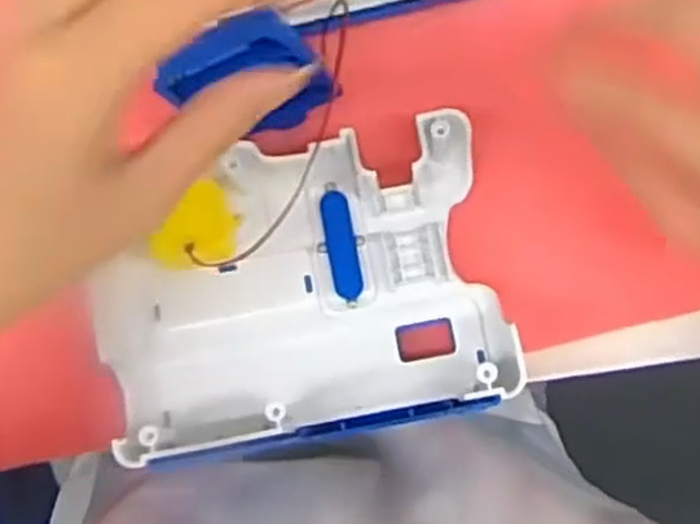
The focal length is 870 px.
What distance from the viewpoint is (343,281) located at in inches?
16.47

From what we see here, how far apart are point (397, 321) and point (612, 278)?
10.6 centimetres

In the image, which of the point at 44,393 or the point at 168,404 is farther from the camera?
the point at 44,393

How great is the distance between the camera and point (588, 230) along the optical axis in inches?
16.53

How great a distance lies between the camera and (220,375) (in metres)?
0.43

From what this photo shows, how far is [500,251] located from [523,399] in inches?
6.20

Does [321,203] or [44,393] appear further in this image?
[44,393]

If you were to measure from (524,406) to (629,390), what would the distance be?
0.225 ft

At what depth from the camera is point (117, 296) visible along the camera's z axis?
0.42 metres

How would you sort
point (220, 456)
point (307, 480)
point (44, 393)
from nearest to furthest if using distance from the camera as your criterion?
point (220, 456), point (307, 480), point (44, 393)

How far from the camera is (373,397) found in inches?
16.32

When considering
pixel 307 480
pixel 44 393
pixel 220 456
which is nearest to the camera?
pixel 220 456

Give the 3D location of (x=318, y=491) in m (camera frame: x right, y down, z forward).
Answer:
(-0.015, 0.112, 0.425)

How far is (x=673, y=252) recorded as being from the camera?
40.2cm

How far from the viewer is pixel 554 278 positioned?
1.400 feet

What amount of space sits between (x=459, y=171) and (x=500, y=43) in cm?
6.4

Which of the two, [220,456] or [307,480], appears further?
[307,480]

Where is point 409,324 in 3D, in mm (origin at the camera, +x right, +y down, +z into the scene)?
(29, 30, 427)

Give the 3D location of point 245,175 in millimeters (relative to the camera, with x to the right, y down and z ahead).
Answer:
(-49, -40, 410)

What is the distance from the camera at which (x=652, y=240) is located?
40.7 cm

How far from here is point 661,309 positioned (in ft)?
1.34

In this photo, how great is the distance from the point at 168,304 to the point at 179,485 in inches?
3.68
